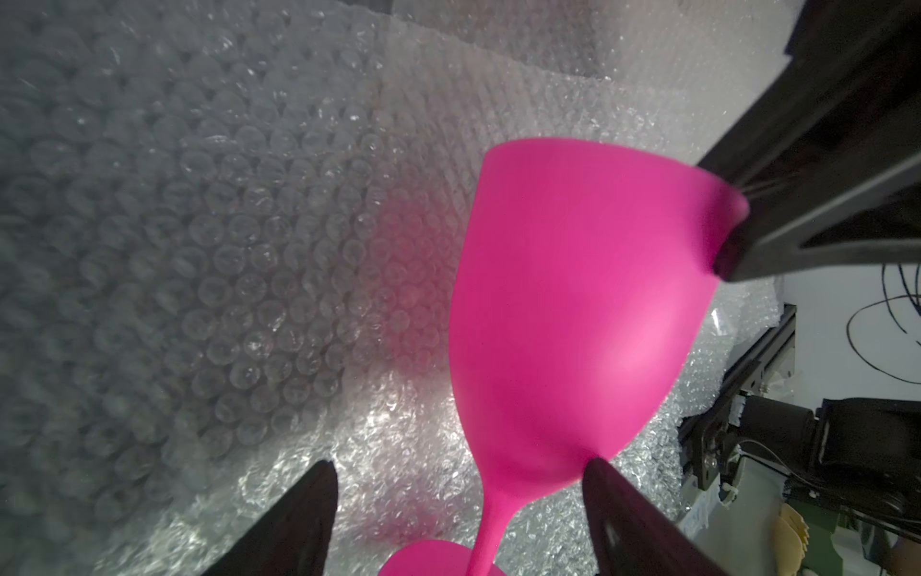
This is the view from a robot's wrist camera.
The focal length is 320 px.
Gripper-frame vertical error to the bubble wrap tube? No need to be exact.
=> About 76 millimetres up.
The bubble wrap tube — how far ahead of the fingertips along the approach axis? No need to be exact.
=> Close to 53 millimetres.
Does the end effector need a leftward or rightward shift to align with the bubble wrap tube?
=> Left.
